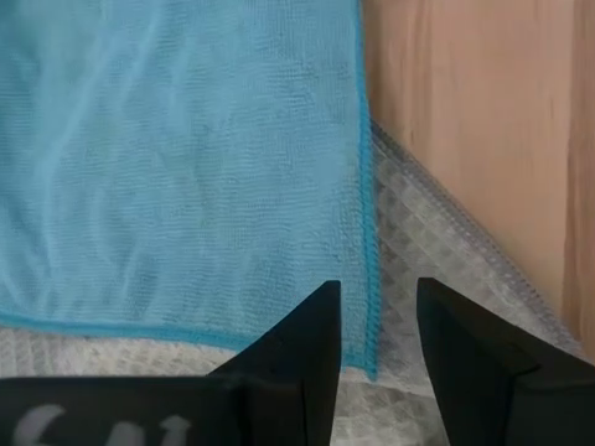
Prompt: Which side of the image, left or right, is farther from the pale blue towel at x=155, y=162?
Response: Right.

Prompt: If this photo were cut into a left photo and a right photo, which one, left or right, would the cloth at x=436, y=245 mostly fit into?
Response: Right.

